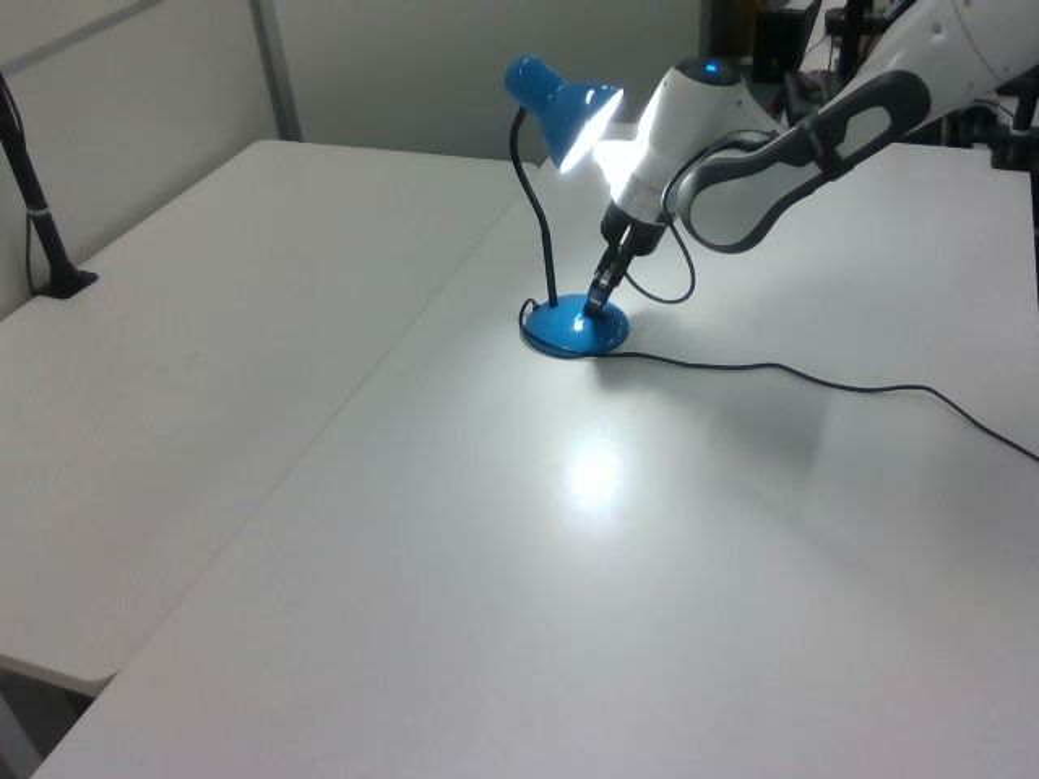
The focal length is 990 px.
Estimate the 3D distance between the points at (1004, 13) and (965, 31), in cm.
3.2
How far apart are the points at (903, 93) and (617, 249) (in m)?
0.375
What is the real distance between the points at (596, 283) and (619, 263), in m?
0.035
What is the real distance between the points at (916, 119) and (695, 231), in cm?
22.7
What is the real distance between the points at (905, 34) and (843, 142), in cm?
10.5
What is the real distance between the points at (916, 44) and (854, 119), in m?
0.080
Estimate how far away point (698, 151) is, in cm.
105.7
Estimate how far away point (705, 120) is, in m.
1.029
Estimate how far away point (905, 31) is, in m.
0.892
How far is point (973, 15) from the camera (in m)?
0.857
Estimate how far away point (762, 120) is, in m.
1.036
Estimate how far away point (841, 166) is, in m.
0.928
